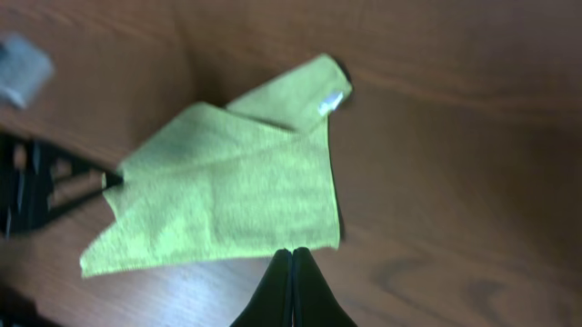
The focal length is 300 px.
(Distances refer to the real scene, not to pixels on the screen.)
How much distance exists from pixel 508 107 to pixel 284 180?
27.3cm

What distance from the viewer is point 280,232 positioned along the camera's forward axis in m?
0.338

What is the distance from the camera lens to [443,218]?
31.9 cm

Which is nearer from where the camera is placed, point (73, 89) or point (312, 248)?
point (312, 248)

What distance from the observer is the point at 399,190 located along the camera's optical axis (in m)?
0.332

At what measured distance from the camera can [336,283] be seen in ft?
1.044

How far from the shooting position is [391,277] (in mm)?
313

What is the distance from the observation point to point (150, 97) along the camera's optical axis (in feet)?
1.318

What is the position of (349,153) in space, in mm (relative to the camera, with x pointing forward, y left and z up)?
(348, -72, 11)

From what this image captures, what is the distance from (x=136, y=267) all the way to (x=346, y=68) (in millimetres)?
355

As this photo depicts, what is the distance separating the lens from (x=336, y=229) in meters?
0.330

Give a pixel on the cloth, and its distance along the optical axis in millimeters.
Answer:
(227, 200), 354 millimeters

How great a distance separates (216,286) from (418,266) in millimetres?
223

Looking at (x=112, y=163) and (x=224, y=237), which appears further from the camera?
(x=112, y=163)

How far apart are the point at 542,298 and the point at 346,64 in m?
0.326

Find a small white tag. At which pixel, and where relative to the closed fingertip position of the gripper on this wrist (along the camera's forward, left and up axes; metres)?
(332,100), offset (0.259, -0.053, 0.109)

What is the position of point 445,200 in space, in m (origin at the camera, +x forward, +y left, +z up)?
(0.323, -0.172, -0.042)

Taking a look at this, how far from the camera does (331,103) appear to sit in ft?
1.163
